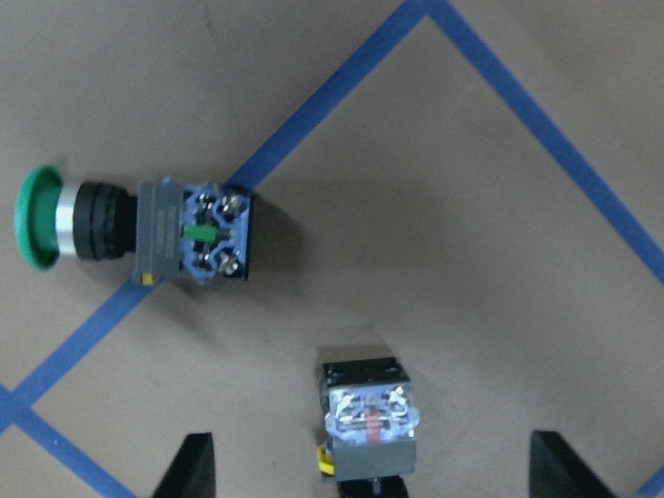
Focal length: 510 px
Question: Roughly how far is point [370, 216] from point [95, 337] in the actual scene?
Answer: about 12.5cm

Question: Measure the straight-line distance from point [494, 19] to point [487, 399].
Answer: about 16.4cm

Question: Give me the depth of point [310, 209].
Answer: about 21.3cm

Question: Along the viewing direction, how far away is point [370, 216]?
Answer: about 21.5cm

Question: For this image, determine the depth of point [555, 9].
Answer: about 21.0cm

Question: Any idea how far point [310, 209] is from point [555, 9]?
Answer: about 13.0cm

